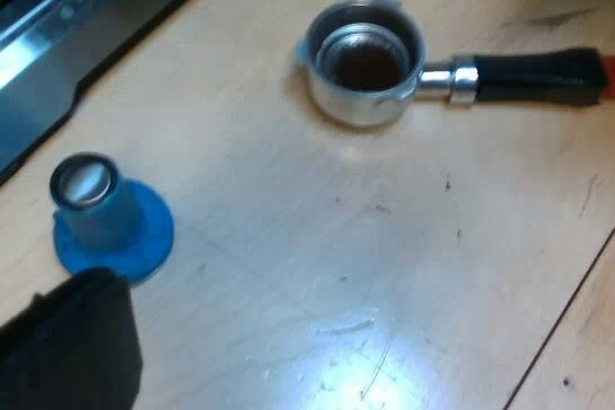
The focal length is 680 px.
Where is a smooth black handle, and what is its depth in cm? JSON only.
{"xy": [570, 77], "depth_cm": 36.1}
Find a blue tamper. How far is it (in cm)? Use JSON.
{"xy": [114, 224], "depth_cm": 27.3}
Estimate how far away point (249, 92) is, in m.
0.36
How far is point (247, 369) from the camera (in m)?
0.30
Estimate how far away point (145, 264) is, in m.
0.30
